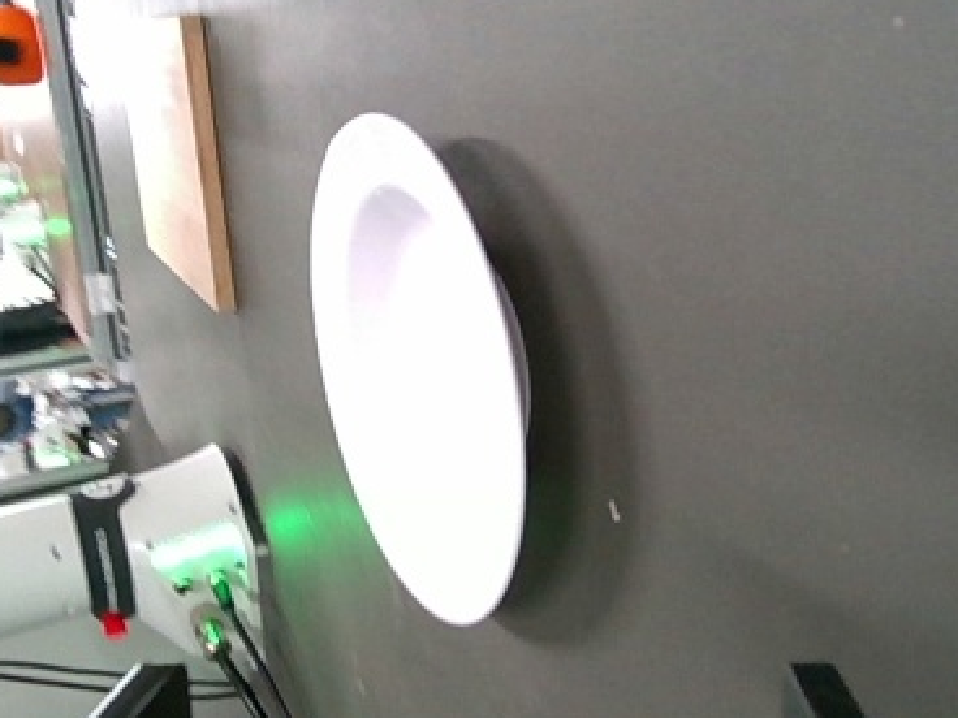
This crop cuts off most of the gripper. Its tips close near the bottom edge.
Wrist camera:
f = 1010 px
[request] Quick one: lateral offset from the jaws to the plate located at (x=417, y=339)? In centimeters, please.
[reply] 4.0 centimeters to the left
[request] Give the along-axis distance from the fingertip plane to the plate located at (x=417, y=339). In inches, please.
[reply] 12.1 inches
